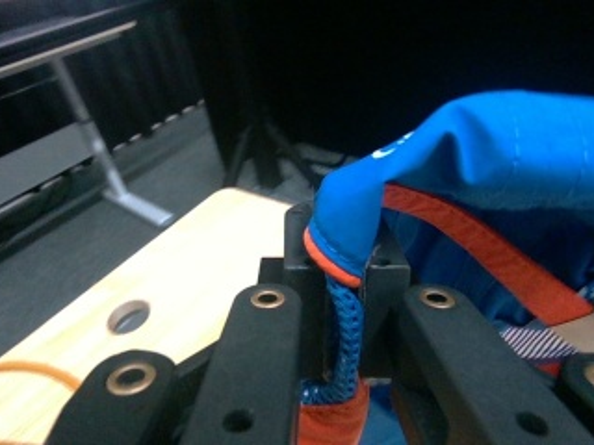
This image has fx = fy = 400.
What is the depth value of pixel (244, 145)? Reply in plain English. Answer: Maybe 1.56 metres.
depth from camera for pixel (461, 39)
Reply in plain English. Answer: Close to 1.12 metres.
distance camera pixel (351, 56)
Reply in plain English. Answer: Its depth is about 1.38 metres.
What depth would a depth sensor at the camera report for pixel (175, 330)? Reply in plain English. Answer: 0.43 metres or so.
